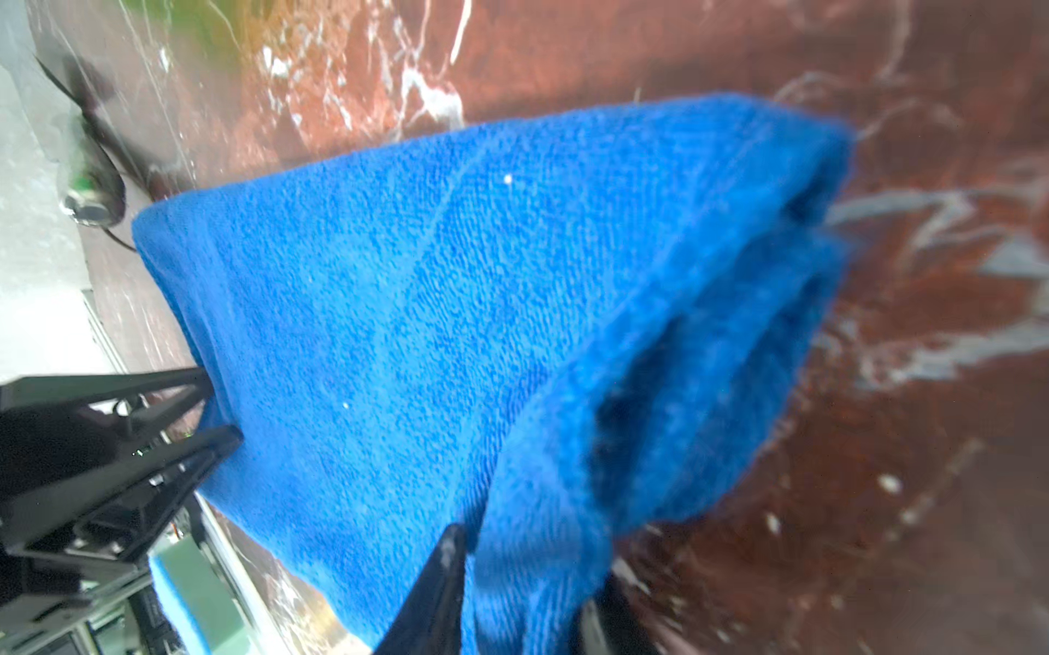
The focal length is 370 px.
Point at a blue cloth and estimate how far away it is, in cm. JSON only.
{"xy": [500, 321], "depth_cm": 8.8}
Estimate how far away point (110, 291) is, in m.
0.407
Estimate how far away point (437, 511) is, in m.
0.115
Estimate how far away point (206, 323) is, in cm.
19.8
